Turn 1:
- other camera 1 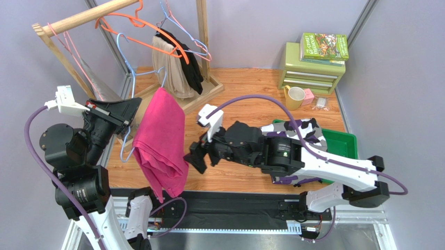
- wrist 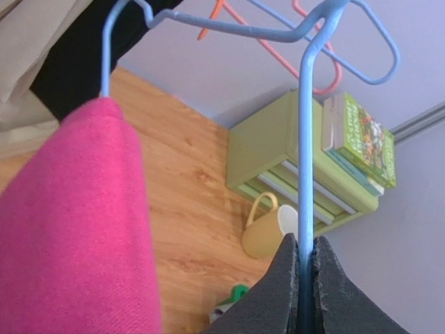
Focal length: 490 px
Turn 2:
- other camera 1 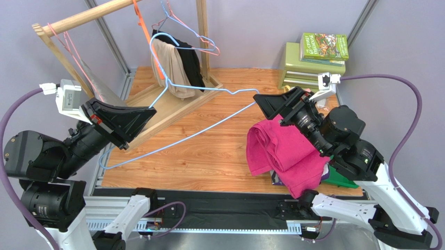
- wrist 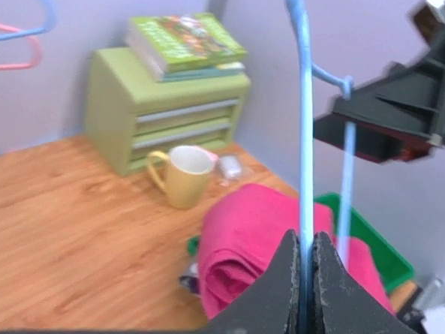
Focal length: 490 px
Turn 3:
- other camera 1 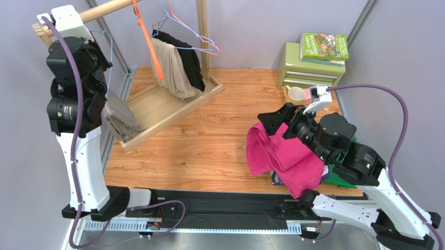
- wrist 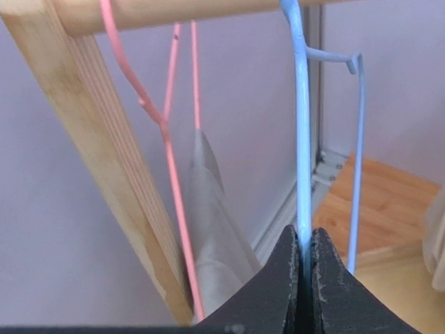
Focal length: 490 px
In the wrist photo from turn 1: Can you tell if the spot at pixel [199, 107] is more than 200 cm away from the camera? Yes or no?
no
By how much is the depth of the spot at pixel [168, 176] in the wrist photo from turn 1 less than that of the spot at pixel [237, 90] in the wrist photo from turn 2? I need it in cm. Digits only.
16.3
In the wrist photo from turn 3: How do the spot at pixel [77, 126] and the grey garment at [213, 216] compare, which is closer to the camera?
spot at pixel [77, 126]
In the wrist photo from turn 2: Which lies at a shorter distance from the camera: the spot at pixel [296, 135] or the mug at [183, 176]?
mug at [183, 176]
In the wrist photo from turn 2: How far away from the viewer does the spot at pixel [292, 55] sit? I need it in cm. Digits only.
103.6
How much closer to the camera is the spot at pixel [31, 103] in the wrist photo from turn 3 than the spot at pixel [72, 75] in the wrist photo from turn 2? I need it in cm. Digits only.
62.2
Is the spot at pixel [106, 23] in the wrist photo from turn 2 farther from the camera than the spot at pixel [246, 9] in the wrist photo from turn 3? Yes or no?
yes
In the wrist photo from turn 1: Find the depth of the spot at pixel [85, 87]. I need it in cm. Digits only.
53.8
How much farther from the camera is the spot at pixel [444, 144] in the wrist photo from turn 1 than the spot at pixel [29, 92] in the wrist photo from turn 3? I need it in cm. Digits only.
66.8
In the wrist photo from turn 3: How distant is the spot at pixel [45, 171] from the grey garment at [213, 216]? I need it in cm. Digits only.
12.9
